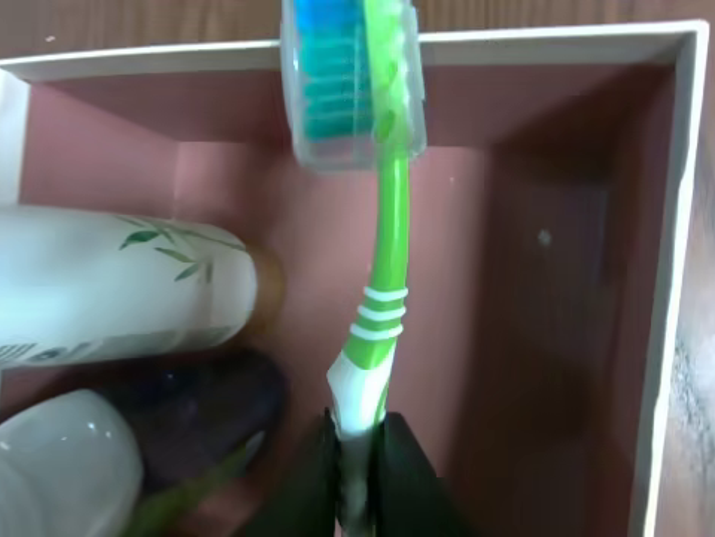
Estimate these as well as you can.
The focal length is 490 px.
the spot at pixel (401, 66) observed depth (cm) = 7.4
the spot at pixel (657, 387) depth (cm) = 9.5
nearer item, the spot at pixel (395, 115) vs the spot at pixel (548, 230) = spot at pixel (395, 115)
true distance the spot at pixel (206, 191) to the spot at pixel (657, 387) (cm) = 19.3
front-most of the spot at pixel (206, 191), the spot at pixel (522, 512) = spot at pixel (522, 512)
